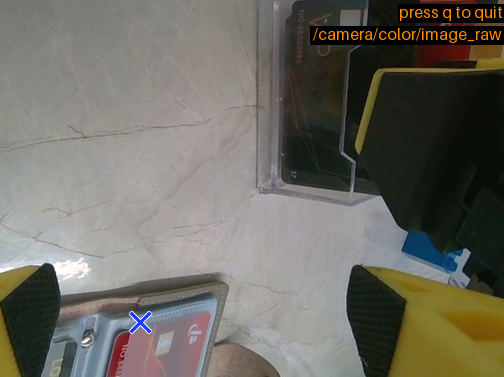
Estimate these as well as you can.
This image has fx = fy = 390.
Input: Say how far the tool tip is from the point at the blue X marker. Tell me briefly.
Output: The gap is 0.087 m.
